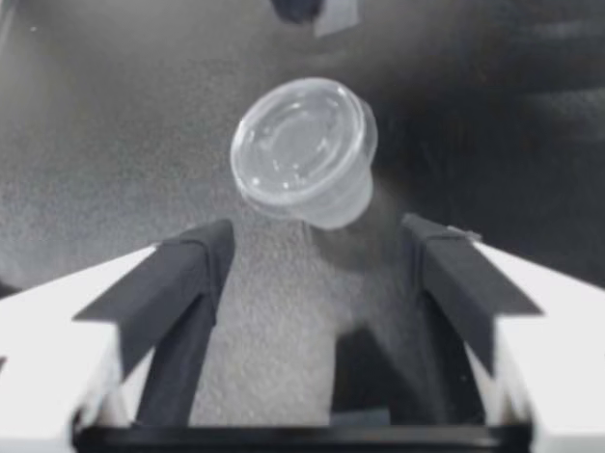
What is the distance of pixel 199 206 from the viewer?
0.739ft

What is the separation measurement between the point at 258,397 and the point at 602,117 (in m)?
0.130

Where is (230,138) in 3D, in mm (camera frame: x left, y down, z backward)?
(28, -34, -236)

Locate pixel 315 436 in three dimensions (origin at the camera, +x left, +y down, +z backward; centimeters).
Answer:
(-0.1, 2.1, -6.1)

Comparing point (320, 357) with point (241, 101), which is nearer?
point (320, 357)

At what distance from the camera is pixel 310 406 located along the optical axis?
0.174 metres

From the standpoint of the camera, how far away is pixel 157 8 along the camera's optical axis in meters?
0.304

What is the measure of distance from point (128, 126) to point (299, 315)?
0.128 metres

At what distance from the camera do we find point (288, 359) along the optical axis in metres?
0.183

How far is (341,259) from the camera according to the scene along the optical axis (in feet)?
0.632

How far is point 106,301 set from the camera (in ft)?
0.250

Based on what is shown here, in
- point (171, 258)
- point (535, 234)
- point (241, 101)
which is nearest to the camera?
point (171, 258)

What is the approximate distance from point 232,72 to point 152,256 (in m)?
0.176

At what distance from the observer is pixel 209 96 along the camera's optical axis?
0.254 m

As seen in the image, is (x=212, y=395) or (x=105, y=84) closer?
(x=212, y=395)

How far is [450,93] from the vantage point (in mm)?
205

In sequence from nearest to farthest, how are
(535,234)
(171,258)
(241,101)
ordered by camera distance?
(171,258), (535,234), (241,101)

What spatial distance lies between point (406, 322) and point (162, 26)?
0.197 meters

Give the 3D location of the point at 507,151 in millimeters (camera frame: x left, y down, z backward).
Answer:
(-62, -23, -187)

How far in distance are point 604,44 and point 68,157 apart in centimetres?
21.7

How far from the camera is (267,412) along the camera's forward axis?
0.178 metres

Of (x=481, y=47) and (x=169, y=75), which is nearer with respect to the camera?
(x=481, y=47)

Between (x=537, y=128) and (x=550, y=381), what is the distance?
0.144 m
